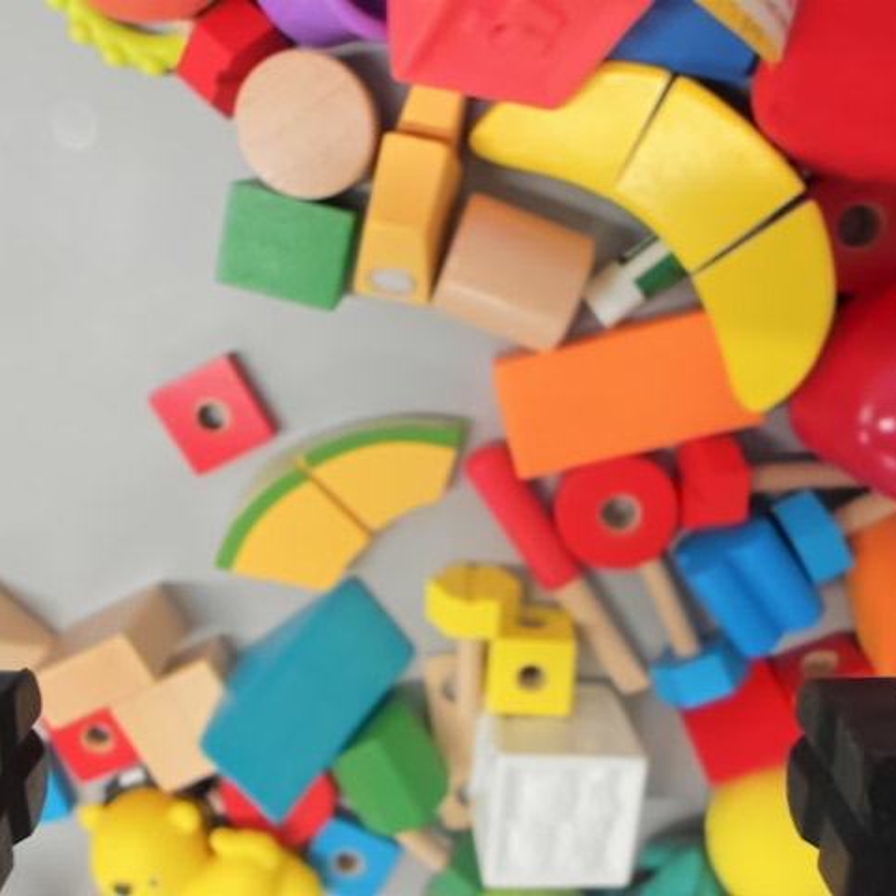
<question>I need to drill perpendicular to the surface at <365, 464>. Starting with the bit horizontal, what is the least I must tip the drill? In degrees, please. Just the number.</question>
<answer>80</answer>
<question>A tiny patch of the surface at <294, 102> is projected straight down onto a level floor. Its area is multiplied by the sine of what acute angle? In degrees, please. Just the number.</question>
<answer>87</answer>
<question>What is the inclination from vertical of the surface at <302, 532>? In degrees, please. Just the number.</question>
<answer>80</answer>
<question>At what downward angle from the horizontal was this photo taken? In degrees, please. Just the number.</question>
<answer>73</answer>
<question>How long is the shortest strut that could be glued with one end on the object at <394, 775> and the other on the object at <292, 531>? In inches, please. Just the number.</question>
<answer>2</answer>
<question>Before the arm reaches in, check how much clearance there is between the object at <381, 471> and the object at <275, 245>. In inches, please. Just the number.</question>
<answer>2</answer>
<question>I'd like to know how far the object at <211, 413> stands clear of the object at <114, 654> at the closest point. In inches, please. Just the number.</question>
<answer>2</answer>
